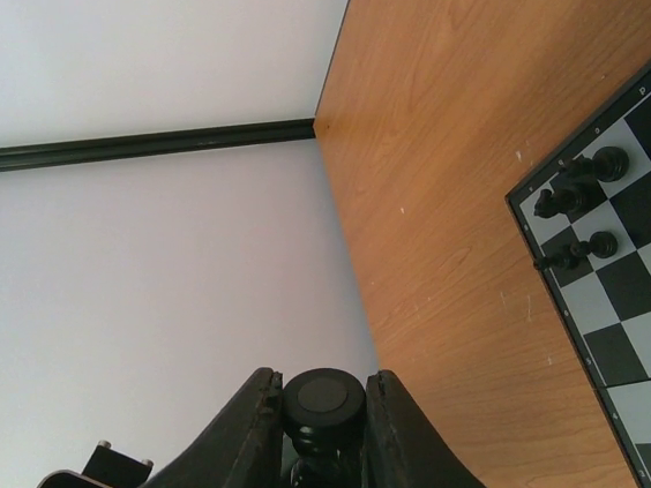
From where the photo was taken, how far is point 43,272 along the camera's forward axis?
0.698m

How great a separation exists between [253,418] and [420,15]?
454mm

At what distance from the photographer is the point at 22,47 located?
57.0 centimetres

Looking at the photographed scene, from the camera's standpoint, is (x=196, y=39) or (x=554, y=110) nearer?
(x=554, y=110)

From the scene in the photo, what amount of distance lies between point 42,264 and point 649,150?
0.777 m

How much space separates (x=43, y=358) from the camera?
2.142ft

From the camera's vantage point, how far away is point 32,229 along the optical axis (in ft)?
2.363

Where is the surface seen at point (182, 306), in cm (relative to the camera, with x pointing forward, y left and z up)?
(71.8, 22.6, -9.9)

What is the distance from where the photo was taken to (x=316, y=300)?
2.497 feet

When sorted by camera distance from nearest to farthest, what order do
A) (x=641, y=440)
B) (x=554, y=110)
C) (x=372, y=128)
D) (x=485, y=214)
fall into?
1. (x=641, y=440)
2. (x=554, y=110)
3. (x=485, y=214)
4. (x=372, y=128)

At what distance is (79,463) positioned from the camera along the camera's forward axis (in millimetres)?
610

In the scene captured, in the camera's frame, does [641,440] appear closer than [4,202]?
Yes

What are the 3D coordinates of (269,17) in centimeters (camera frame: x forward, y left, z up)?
(62.8, 7.9, 32.0)

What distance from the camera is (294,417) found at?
7.2 centimetres

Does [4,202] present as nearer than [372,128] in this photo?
No

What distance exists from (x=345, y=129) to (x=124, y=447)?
21.72 inches

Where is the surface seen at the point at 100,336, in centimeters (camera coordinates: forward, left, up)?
(67.8, 33.8, -13.9)

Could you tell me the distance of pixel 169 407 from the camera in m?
0.659

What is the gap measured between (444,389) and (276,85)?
1.800 ft

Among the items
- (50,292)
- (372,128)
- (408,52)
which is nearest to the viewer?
(408,52)

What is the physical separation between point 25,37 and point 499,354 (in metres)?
0.661

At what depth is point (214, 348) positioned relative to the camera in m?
0.702

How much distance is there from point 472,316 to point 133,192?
0.608m
